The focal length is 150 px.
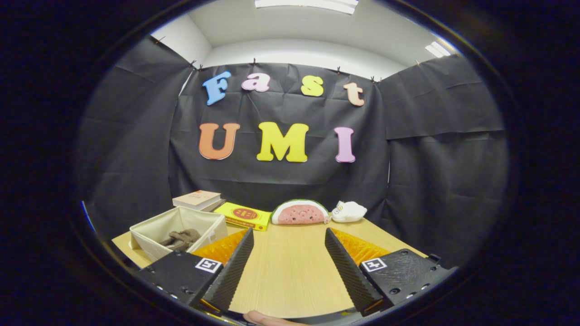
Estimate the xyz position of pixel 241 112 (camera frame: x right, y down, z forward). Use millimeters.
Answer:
(-409, -473, 1016)

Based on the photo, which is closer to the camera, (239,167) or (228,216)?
(228,216)

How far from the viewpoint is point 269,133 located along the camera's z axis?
3.361ft

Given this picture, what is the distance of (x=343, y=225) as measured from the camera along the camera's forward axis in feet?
2.272

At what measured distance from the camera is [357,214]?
686mm

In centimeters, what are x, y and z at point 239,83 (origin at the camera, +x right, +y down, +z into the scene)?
(-48.6, -82.7, 101.9)

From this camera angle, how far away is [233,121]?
100.8 centimetres

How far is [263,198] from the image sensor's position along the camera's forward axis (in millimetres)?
993

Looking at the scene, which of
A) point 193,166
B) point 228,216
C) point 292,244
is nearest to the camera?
point 292,244

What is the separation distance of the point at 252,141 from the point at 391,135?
111.7 cm

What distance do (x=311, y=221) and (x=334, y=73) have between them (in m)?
1.430

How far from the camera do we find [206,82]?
1.000 m

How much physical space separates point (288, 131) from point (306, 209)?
0.639 meters

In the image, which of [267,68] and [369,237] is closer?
[369,237]

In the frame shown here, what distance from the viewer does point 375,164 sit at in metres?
1.040

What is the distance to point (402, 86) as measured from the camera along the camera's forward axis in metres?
0.789

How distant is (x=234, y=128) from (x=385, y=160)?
4.034 feet

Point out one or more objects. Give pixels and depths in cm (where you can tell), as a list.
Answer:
- wooden table (290, 271): 31.8 cm
- small white plush toy (349, 212): 69.6 cm
- yellow book (243, 216): 62.9 cm
- watermelon toy (300, 213): 68.9 cm
- cloth storage box (178, 227)
